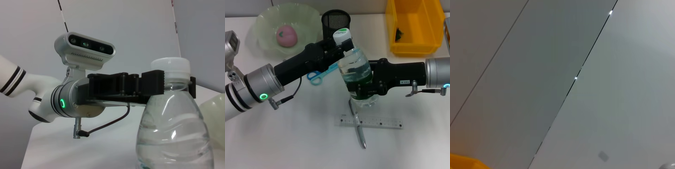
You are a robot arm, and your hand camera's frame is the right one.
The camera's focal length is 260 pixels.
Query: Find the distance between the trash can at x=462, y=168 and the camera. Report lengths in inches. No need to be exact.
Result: It's roughly 20 in from the lens.
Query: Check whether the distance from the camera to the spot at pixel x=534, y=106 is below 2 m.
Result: Yes
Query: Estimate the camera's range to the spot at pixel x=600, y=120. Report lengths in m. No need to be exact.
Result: About 0.81 m.
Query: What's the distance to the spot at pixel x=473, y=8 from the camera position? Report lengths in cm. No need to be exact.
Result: Its depth is about 43 cm.
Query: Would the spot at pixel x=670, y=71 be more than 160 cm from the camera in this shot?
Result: No
